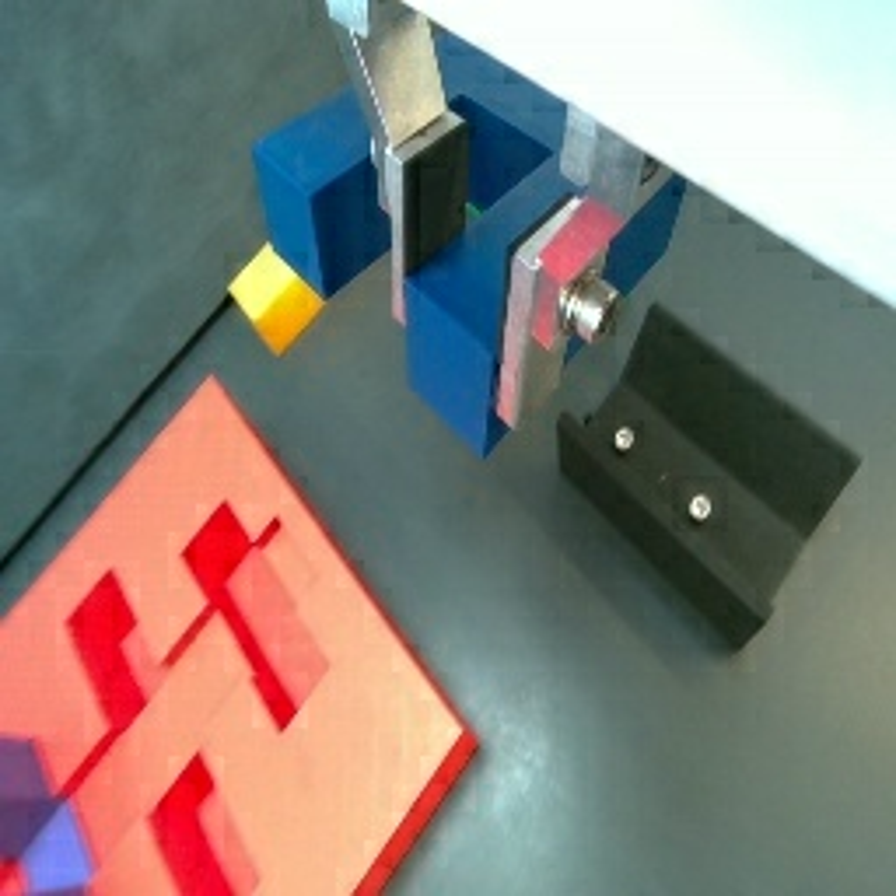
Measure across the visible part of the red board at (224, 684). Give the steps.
True span: about 17.9 cm
Edge pixels: (68, 796), (361, 587)
Apparent span = sqrt((361 - 68)^2 + (796 - 587)^2) = 360 px
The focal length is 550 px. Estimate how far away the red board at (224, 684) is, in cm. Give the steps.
Distance = focal length * true span / apparent span = 550 * 17.9 / 360 = 27.3 cm
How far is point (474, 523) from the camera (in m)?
0.335
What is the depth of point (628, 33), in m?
0.068
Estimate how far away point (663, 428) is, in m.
0.321
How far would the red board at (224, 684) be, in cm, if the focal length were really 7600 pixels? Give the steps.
Distance = focal length * true span / apparent span = 7600 * 17.9 / 360 = 377.9 cm
